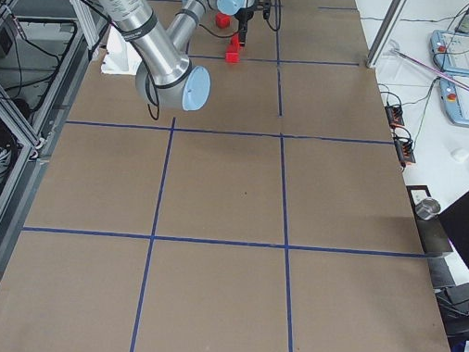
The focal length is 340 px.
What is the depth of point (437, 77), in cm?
154.8
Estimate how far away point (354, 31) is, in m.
1.586
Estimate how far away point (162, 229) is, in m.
1.037
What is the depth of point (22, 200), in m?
2.013
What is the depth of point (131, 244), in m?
1.011
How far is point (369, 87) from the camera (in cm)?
138.0
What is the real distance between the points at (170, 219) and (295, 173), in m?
0.438
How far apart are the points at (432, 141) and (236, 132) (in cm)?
78.6
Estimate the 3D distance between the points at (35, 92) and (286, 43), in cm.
175.1
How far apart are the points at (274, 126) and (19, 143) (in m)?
1.613
